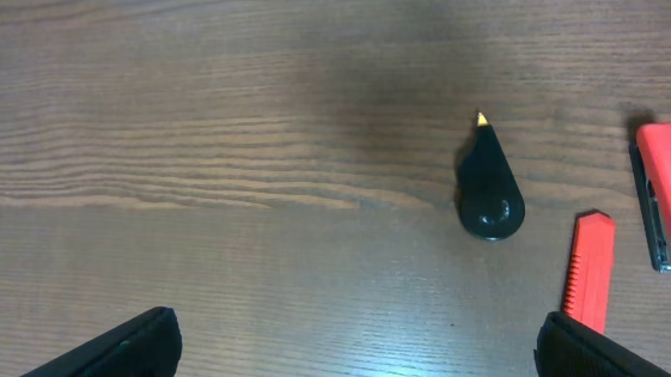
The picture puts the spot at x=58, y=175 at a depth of 39.0 centimeters.
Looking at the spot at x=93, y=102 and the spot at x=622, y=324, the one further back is the spot at x=93, y=102.
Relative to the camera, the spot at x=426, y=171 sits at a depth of 30.8 centimeters.
